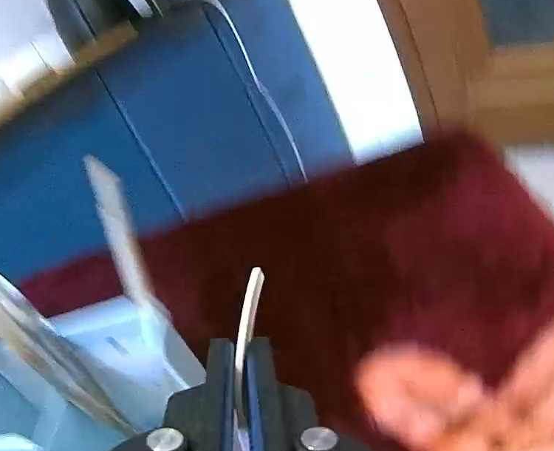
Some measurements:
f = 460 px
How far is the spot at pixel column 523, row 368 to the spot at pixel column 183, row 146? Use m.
0.936 metres
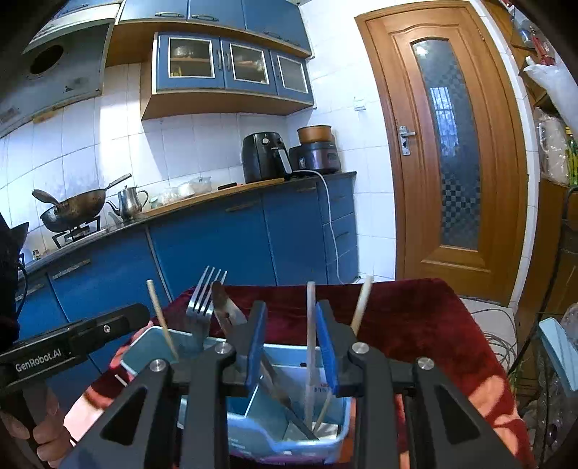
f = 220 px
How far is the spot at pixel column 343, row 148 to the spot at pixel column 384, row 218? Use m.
0.546 metres
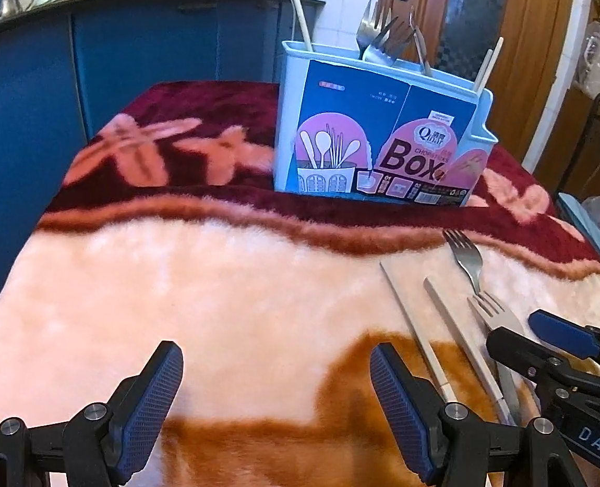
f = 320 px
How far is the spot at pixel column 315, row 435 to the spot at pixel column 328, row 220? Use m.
0.144 metres
